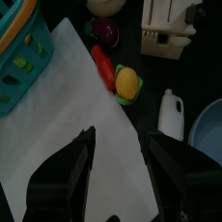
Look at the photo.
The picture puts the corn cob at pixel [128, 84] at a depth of 21 cm.
